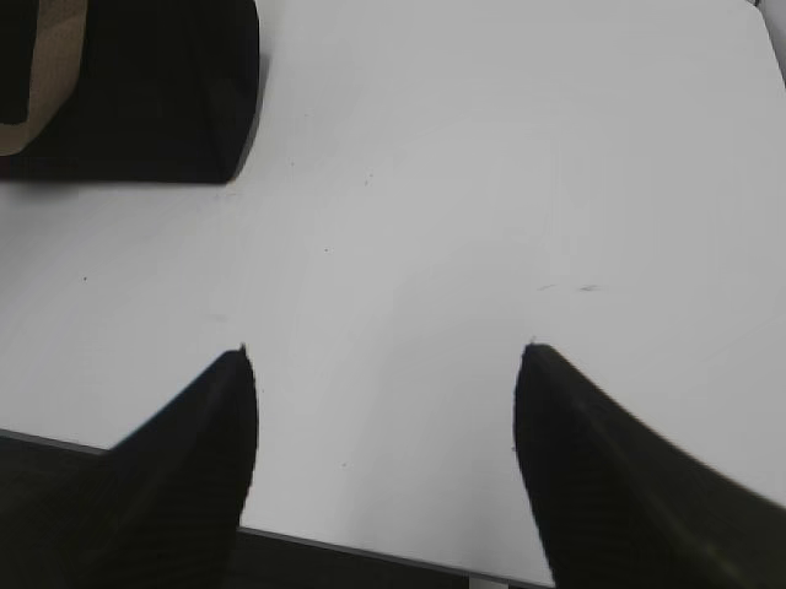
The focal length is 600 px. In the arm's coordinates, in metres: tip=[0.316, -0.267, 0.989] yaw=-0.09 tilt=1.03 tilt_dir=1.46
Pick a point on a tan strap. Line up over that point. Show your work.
Tan strap: at (43, 68)
Going straight down, the gripper lands at: (368, 574)
Offset right in the image ≈ -0.187 m
Offset up in the image ≈ 0.246 m
Image right, in the arm's axes = (cos(yaw), sin(yaw)) = (cos(-0.09), sin(-0.09)) = (0.996, -0.090)
Image up, in the arm's axes = (-sin(yaw), cos(yaw)) = (0.090, 0.996)
Move = offset right · image right + offset up · image up = -0.187 · (0.996, -0.090) + 0.246 · (0.090, 0.996) = (-0.164, 0.262) m
Target = tip + move = (0.316, -0.267) + (-0.164, 0.262) = (0.152, -0.005) m
Distance to move = √((-0.164)² + 0.262²) = 0.309 m
Lined up already (within 0.02 m)? 0.309 ≥ 0.02, so no
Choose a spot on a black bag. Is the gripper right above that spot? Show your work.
Black bag: at (161, 92)
Going straight down, the gripper lands at: (368, 574)
Offset right in the image ≈ -0.130 m
Offset up in the image ≈ 0.257 m
Image right, in the arm's axes = (cos(yaw), sin(yaw)) = (cos(-0.09), sin(-0.09)) = (0.996, -0.090)
Image up, in the arm's axes = (-sin(yaw), cos(yaw)) = (0.090, 0.996)
Move = offset right · image right + offset up · image up = -0.130 · (0.996, -0.090) + 0.257 · (0.090, 0.996) = (-0.106, 0.268) m
Target = tip + move = (0.316, -0.267) + (-0.106, 0.268) = (0.210, 0.001) m
Distance to move = √((-0.106)² + 0.268²) = 0.288 m
Lined up (within 0.02 m)? 0.288 ≥ 0.02, so no
